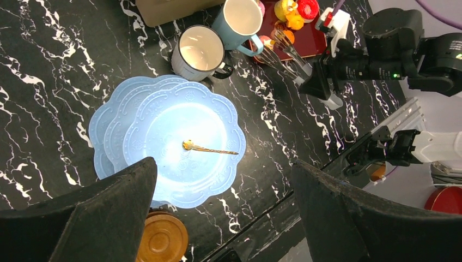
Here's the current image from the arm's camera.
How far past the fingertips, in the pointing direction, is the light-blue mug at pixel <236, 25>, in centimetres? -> About 36.0 centimetres.
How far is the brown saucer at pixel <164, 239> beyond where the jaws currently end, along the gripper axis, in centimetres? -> About 5.0 centimetres.
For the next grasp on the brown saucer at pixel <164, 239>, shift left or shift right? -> Left.
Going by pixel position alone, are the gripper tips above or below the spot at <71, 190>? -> Above.
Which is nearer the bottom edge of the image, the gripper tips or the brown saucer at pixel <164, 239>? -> The brown saucer at pixel <164, 239>.
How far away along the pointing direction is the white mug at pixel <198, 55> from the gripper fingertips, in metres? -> About 0.300 metres.
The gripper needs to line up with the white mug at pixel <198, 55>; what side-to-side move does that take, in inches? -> Left by 2.0 inches.
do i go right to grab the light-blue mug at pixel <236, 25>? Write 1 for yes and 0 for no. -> 1
